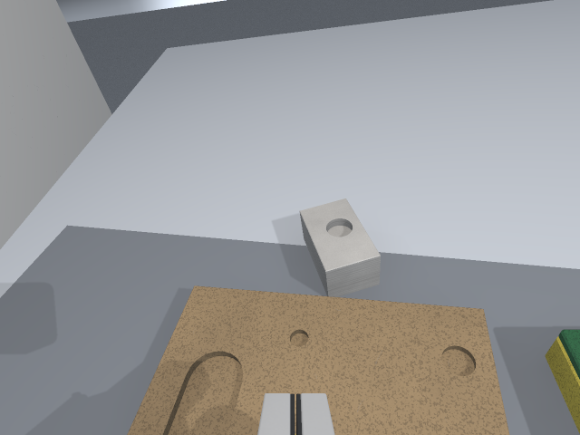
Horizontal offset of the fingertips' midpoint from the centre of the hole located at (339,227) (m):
0.159 m
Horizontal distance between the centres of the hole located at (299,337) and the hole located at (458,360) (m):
0.092 m
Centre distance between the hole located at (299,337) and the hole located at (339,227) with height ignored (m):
0.092 m
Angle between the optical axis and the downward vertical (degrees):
48°
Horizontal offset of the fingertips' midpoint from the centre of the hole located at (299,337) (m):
0.070 m
